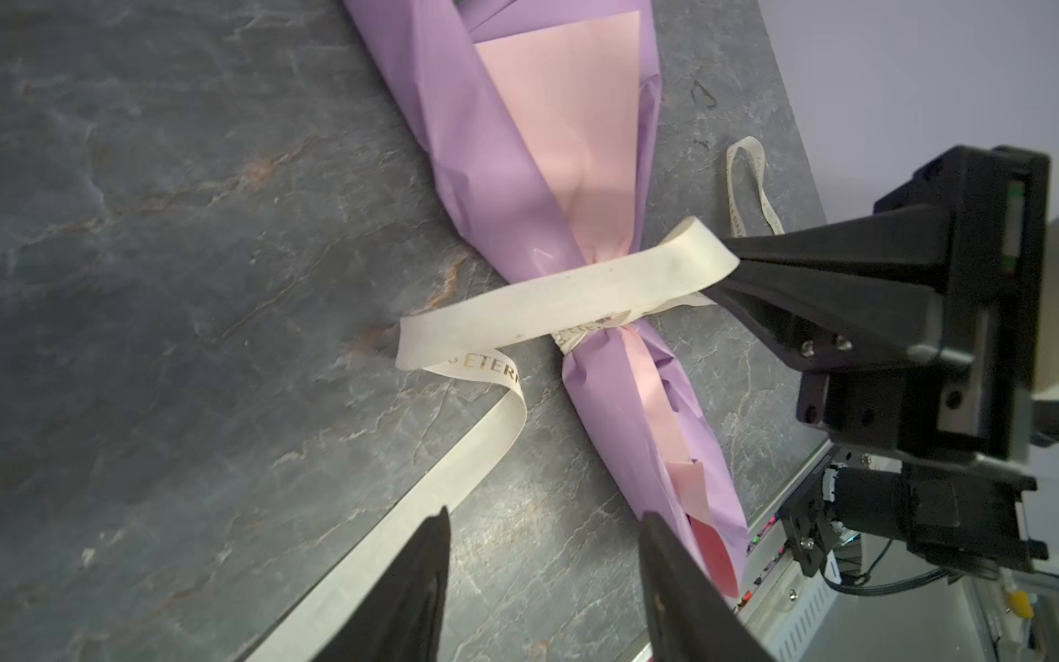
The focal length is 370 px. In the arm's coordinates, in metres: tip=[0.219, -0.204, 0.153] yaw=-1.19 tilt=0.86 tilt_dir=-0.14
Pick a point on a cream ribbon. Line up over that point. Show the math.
Cream ribbon: pixel (550, 298)
Spot straight below the gripper: (533, 541)
Offset right in the picture ~ 0.019 m
Offset up in the picture ~ 0.070 m
Picture right, in the arm's axes = (cos(yaw), sin(yaw)) = (cos(-1.19), sin(-1.19)) = (0.372, -0.928)
Picture up, in the arm's axes = (-sin(yaw), cos(yaw)) = (0.928, 0.372)
Move = offset right * picture right + offset up * picture up = 0.019 * (0.372, -0.928) + 0.070 * (0.928, 0.372) = (0.072, 0.008) m
Goal = tip + move = (0.219, -0.204) + (0.072, 0.008) = (0.291, -0.196) m
Length of the move = sqrt(0.072**2 + 0.008**2) = 0.072 m
Lined up already (within 0.02 m)? 0.072 >= 0.02, so no
